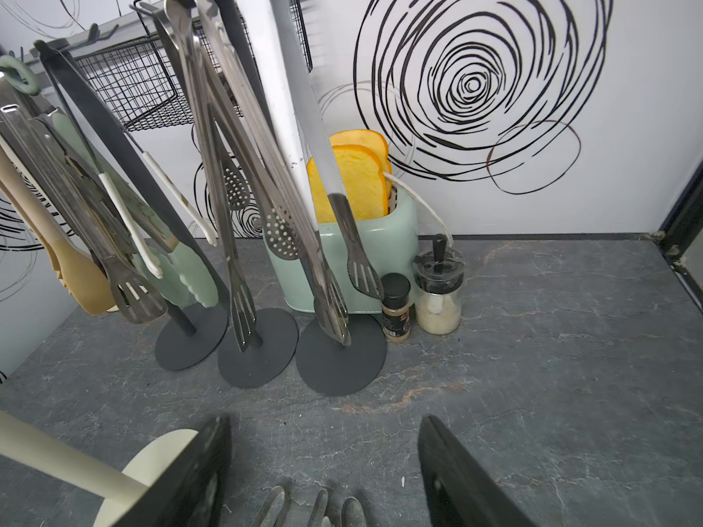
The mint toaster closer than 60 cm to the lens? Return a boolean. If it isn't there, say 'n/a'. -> true
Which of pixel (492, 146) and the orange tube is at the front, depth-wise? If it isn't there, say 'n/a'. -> n/a
